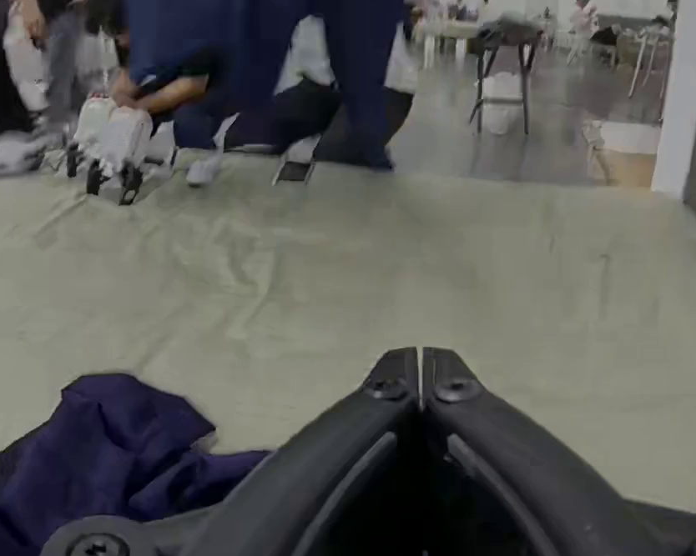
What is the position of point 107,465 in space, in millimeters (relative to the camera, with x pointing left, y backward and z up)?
(223, -399, -185)

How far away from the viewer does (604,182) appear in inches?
85.48

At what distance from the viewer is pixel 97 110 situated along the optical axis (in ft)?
3.496

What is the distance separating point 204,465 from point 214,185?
74.3 cm

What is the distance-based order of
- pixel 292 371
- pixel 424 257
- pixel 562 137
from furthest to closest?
pixel 562 137, pixel 424 257, pixel 292 371

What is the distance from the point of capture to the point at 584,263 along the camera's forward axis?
28.19 inches

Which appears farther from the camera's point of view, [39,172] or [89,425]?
[39,172]

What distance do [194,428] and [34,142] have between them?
3.652 ft

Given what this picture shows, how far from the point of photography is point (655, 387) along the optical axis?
1.583ft

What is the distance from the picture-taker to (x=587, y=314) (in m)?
0.613

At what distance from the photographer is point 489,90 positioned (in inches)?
112.19

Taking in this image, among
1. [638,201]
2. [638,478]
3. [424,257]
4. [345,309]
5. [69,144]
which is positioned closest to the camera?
[638,478]

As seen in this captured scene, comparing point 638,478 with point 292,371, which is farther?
point 292,371

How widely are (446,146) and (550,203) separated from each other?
213.4 cm

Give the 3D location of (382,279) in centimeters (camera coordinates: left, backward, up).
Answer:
(-5.1, -71.8, -0.3)

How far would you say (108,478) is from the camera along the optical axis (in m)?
0.389

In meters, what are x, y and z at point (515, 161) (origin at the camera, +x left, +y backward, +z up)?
(-0.967, -2.567, 0.655)

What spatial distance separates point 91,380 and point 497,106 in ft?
9.688

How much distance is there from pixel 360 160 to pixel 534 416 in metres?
0.810

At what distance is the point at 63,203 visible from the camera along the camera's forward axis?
95.2 cm

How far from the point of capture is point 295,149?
1.238m

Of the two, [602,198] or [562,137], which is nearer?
[602,198]
